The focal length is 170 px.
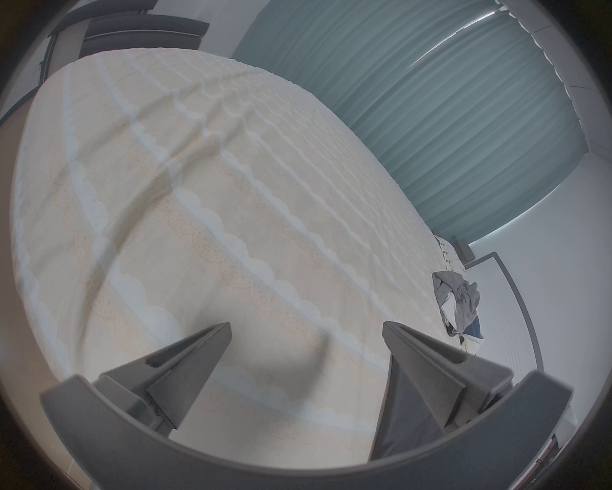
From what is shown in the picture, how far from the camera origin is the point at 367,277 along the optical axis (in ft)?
0.735

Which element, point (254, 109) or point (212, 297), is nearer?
point (212, 297)

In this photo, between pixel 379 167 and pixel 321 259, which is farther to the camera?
pixel 379 167

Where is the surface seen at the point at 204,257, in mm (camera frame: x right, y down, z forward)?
(-72, 9, 107)

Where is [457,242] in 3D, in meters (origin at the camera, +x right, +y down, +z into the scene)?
(1.578, -0.022, 1.332)

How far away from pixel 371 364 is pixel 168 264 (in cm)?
21.8

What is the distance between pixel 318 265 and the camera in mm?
176

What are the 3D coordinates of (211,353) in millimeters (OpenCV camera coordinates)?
(-48, 56, 68)

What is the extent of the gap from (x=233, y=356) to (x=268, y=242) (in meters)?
0.096

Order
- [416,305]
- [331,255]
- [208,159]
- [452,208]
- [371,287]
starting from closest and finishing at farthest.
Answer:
[208,159], [331,255], [371,287], [416,305], [452,208]

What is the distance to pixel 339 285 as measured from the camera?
0.182m

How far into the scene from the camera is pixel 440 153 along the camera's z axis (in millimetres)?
1040

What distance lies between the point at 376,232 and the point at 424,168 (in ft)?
4.587

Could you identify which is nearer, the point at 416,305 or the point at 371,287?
the point at 371,287

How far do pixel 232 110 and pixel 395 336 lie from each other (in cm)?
34.4

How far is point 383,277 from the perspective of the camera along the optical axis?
0.839ft

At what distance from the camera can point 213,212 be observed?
12.7 cm

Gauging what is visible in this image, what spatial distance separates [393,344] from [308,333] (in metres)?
0.073

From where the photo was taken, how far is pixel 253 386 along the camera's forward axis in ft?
0.279

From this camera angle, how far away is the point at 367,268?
9.22 inches

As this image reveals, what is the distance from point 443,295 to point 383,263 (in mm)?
381

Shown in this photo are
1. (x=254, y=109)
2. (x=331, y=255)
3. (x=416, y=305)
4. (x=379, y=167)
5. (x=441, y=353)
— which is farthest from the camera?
(x=379, y=167)

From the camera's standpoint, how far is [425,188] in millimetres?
1259
